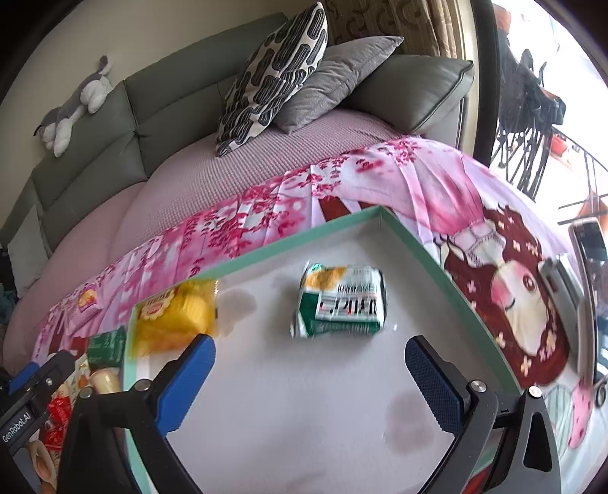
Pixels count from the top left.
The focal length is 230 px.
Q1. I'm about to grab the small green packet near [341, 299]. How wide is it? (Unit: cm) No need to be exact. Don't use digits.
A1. six centimetres

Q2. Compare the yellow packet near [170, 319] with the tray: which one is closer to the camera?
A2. the tray

